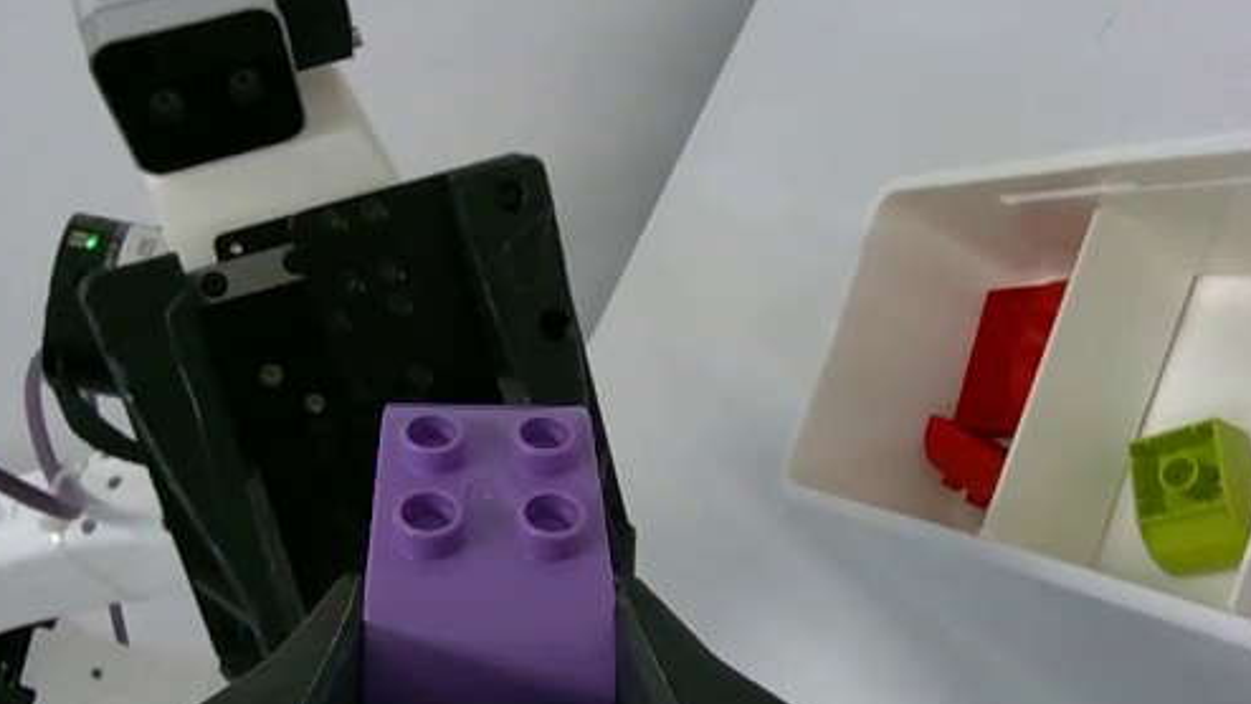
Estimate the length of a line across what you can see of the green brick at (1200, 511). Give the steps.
Real size ≈ 5.0 cm
Opposite edges: (1186, 427), (1211, 572)
Size in the image = sqrt((1211 - 1186)^2 + (572 - 427)^2) = 147 px
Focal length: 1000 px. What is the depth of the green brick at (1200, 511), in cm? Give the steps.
Distance = focal length * real size / size in the image = 1000 * 5.0 / 147 = 34.0 cm
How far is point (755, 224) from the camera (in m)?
0.66
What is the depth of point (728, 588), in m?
0.58
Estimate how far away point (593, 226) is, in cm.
88.7
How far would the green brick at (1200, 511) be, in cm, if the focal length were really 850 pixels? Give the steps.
Distance = focal length * real size / size in the image = 850 * 5.0 / 147 = 28.9 cm
